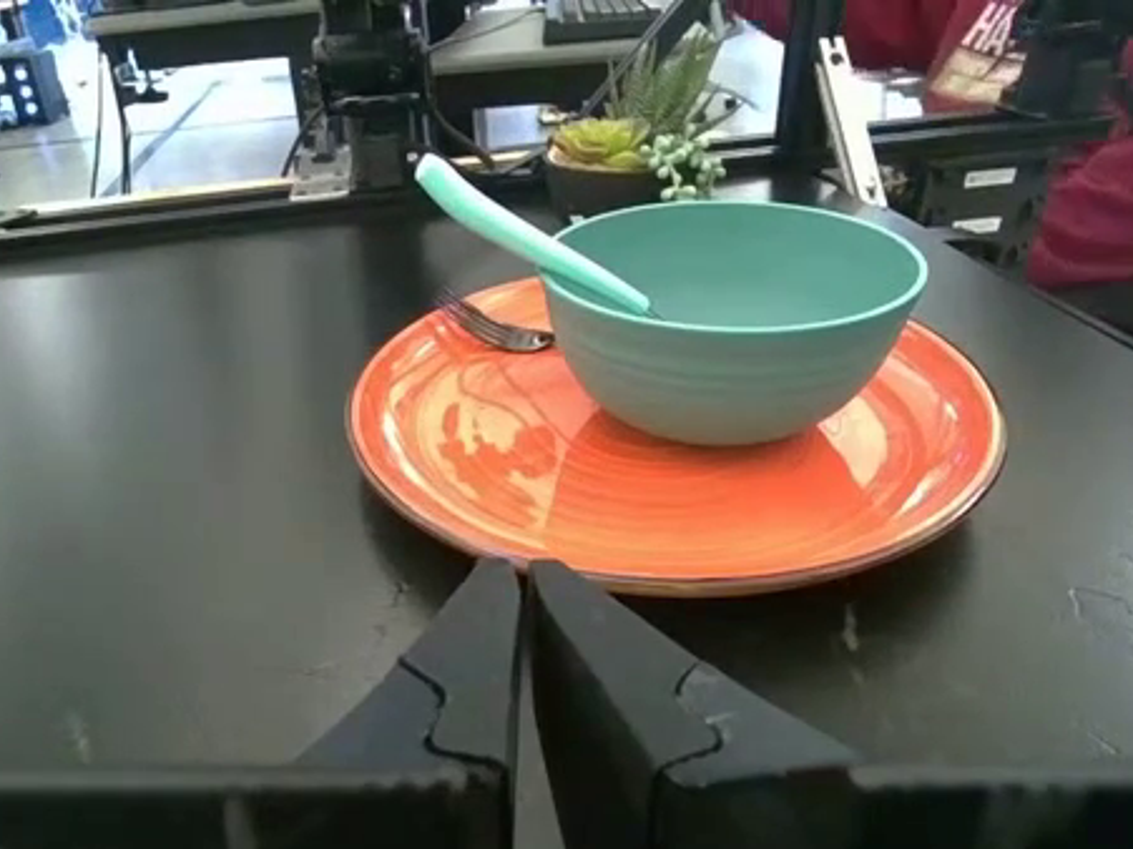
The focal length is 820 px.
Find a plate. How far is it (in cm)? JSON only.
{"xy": [503, 463], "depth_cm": 34.1}
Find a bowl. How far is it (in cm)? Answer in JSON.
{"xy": [782, 285], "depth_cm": 35.5}
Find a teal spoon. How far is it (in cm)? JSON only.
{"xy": [463, 202], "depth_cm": 31.0}
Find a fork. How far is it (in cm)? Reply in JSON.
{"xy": [513, 337], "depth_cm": 42.2}
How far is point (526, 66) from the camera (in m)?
0.976
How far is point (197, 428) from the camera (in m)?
0.415
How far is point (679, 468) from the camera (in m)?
0.330
